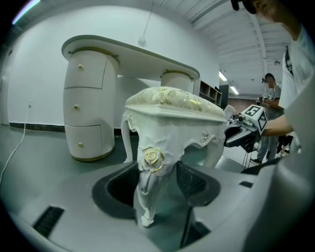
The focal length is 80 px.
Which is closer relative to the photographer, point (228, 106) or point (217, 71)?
point (228, 106)

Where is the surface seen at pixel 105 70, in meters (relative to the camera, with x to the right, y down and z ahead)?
(-0.315, -0.333, 0.350)

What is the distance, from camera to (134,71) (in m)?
0.625

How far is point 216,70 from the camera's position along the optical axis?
52.57 inches

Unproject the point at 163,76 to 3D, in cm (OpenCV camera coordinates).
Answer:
(5.4, -44.5, 61.7)

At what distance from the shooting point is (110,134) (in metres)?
0.557

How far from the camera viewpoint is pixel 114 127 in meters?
0.879

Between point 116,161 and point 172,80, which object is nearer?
point 116,161

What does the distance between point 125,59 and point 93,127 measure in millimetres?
512

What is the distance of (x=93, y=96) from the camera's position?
0.345m

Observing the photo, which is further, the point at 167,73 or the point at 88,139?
the point at 167,73

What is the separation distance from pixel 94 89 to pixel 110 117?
22.9 cm

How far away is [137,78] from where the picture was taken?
821mm

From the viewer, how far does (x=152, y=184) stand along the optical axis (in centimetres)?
10.3

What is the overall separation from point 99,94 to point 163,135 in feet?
1.584

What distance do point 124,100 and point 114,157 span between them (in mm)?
636

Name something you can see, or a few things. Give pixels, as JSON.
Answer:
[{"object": "carved rose", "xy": [151, 158]}]

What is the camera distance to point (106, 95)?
1.411 ft
